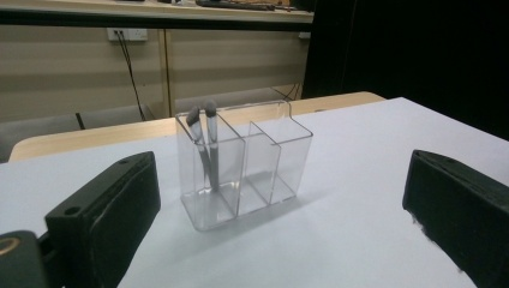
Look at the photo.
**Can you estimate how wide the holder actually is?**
Around 13.1 cm.

